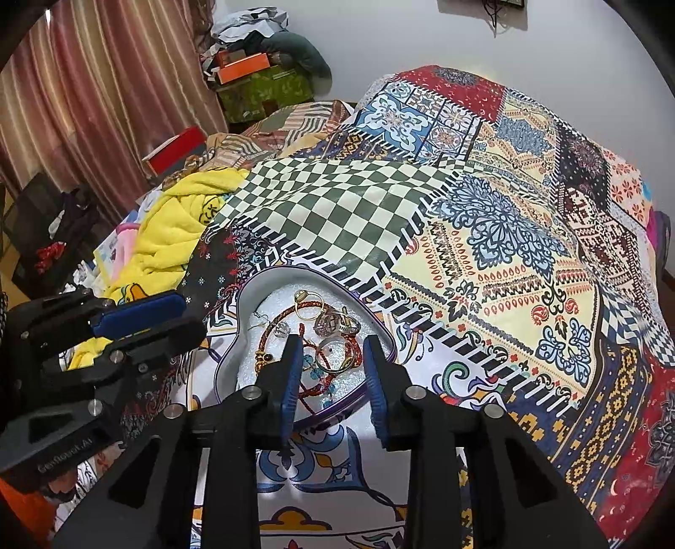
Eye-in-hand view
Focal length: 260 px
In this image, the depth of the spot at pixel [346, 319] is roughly 5.8 inches.
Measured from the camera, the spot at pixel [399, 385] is 3.3 inches away.
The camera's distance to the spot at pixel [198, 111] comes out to 49.5 inches.
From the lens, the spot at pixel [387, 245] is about 7.5 inches away.
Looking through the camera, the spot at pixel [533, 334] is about 4.8 inches away.
